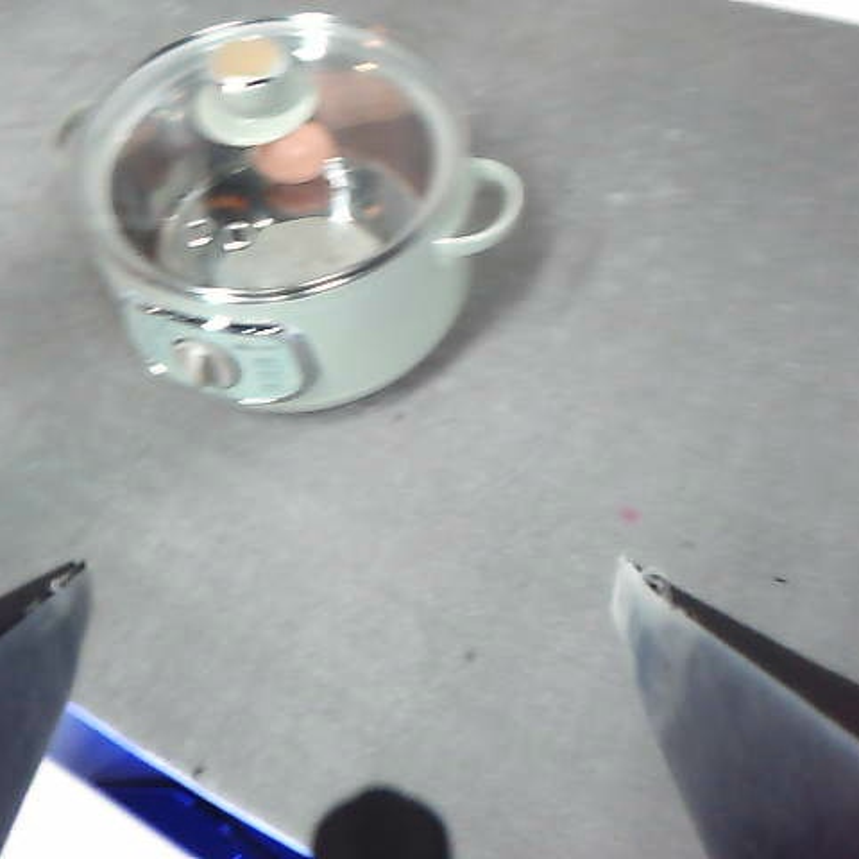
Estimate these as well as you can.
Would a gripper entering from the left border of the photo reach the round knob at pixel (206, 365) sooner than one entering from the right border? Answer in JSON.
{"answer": "yes"}
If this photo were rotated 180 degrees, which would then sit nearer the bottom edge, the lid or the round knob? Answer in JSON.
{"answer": "the lid"}
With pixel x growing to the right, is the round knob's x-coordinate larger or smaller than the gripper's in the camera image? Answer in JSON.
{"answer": "smaller"}
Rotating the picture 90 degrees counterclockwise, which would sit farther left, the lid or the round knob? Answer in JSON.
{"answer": "the lid"}
